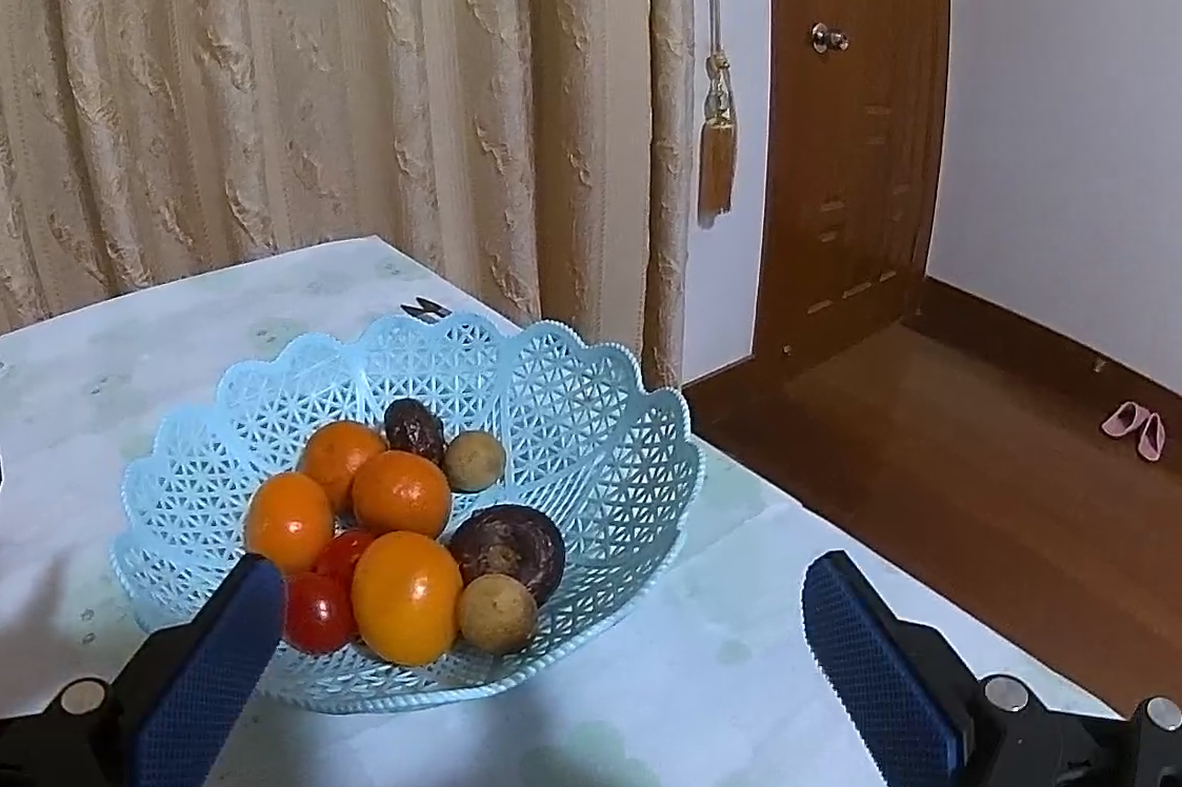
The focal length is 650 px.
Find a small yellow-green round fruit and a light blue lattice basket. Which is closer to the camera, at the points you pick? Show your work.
Small yellow-green round fruit: at (495, 608), depth ~ 18.3 cm
Light blue lattice basket: at (600, 451), depth ~ 26.6 cm
Comparison: 18.3 < 26.6
Closer to the camera: small yellow-green round fruit
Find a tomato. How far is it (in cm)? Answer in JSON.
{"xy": [320, 622], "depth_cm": 19.1}
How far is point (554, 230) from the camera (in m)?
0.959
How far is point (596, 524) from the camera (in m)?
0.244
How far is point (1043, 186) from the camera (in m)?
1.543
